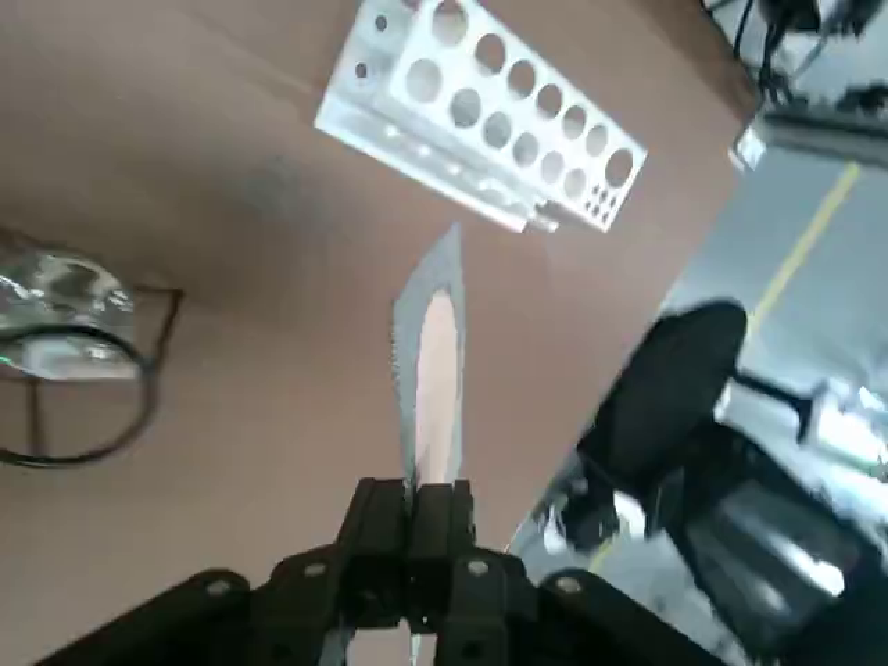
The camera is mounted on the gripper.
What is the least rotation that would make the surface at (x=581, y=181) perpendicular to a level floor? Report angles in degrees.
87°

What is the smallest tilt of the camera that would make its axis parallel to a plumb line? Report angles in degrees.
41°

